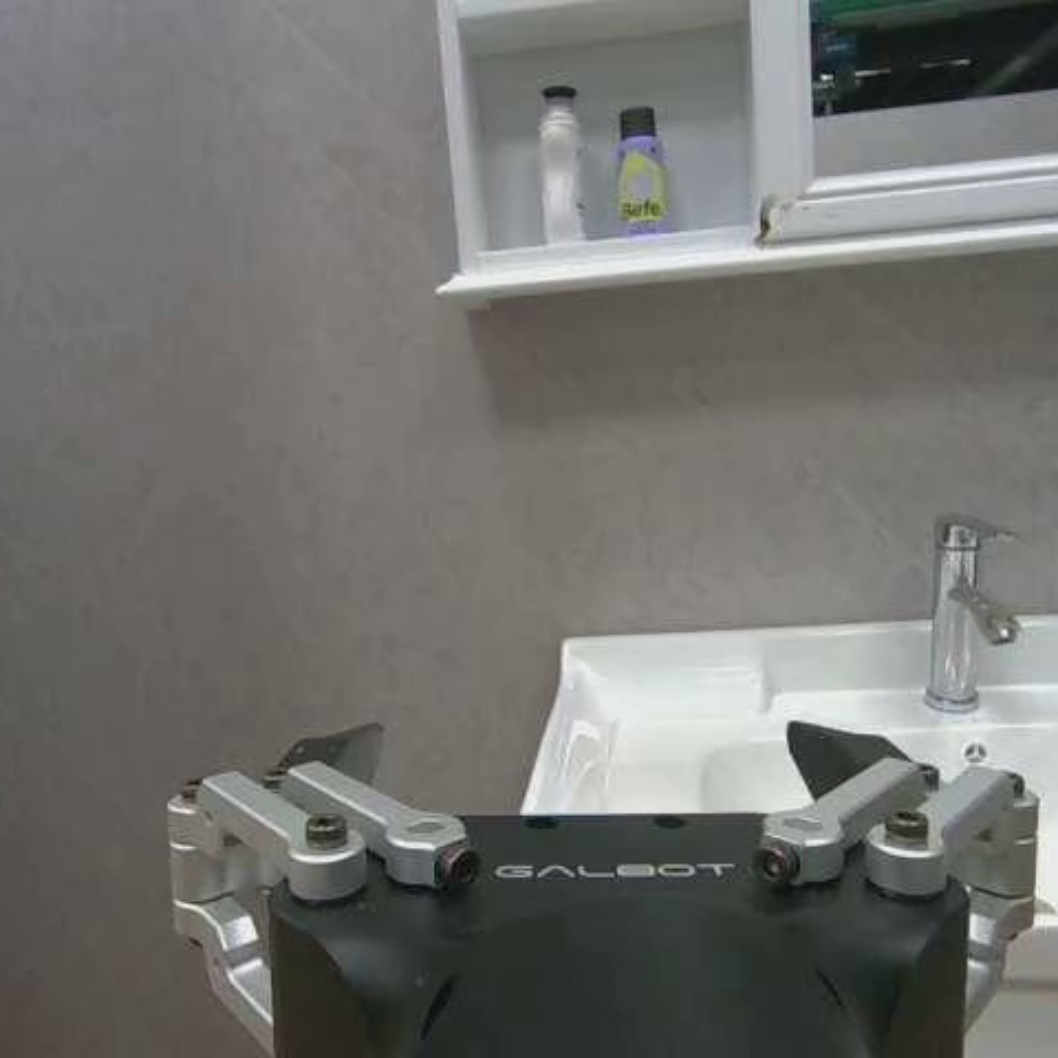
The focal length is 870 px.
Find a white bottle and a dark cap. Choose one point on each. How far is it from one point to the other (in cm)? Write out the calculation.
White bottle: pixel (560, 133), depth ≈ 80.7 cm
Dark cap: pixel (638, 120), depth ≈ 80.8 cm
Offset in the image plane ≈ 7.4 cm
Depth offset = 80.8 − 80.7 = 0.1 cm
Total distance = √(offset in the image plane² + depth offset²) = √(7.4² + 0.1²) = 7.4 cm
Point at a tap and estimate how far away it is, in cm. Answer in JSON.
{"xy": [966, 616], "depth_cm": 82.3}
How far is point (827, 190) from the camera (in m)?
0.750
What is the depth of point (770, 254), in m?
0.764
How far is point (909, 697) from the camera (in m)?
0.882
